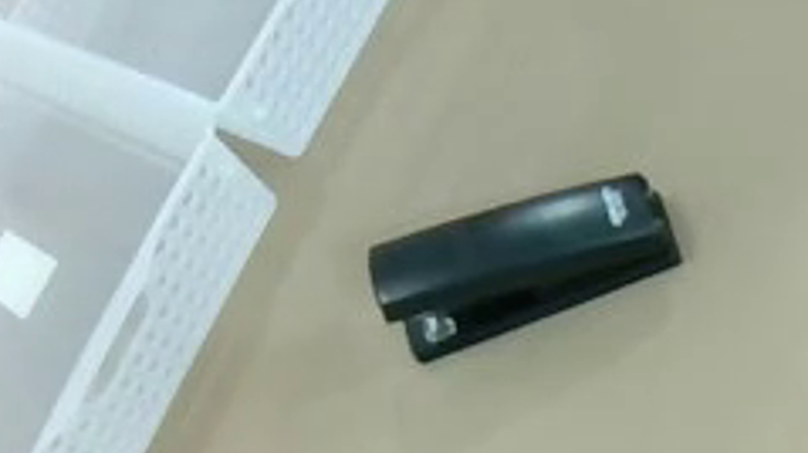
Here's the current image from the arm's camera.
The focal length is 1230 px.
The span of the black stapler along its longest direction is 11 cm.
From the lens, the black stapler is about 46 cm away.
